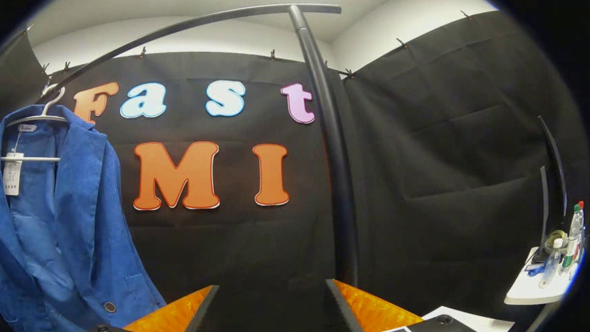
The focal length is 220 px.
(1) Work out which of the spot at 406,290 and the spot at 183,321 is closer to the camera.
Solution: the spot at 183,321
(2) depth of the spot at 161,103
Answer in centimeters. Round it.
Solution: 87 cm
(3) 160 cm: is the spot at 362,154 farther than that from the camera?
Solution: no
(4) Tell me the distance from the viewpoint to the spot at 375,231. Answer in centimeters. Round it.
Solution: 108 cm
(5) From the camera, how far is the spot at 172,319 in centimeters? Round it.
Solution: 7 cm
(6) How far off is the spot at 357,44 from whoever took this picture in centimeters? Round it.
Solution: 188 cm
